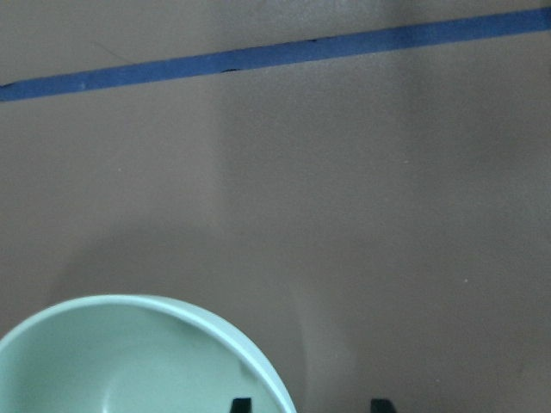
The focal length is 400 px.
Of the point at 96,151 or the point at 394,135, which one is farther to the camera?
the point at 96,151

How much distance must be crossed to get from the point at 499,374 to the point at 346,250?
3.30 inches

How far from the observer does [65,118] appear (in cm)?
20.3

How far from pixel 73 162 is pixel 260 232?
10.3cm

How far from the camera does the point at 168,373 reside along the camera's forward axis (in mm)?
191

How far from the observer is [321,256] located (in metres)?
0.183

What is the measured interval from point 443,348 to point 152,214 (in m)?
0.148

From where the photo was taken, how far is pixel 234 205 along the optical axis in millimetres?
190

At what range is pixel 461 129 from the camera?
175mm

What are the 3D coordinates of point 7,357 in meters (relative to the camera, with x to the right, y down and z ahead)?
(-0.110, 0.062, 0.162)

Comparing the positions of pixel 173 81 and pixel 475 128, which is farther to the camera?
pixel 173 81

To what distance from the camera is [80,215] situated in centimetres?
20.2

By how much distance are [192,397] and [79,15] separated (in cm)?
19.9

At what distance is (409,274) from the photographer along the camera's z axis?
0.177 m

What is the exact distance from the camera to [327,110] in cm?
18.3

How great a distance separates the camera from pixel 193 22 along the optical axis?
0.193 metres

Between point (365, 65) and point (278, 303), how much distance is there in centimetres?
11.6

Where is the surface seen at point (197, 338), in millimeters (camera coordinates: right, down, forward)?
(-38, 63, 189)

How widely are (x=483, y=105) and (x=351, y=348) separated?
122 mm

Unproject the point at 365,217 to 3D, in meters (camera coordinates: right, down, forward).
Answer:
(0.040, 0.005, 0.181)
